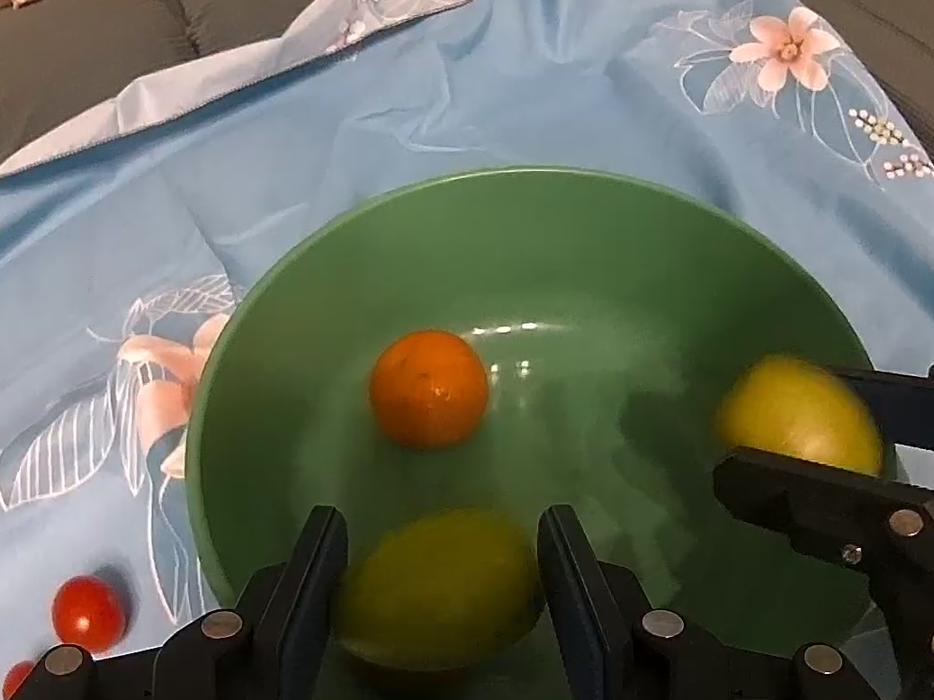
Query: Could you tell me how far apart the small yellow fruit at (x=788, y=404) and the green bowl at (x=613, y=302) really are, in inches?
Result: Roughly 5.3 inches.
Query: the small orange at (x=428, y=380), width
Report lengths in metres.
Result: Roughly 0.044 metres.
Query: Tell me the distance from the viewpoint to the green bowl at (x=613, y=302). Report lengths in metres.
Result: Roughly 0.234 metres.
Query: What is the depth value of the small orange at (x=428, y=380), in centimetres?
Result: Roughly 19.7 centimetres.
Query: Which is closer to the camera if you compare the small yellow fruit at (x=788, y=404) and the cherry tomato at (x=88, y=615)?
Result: The small yellow fruit.
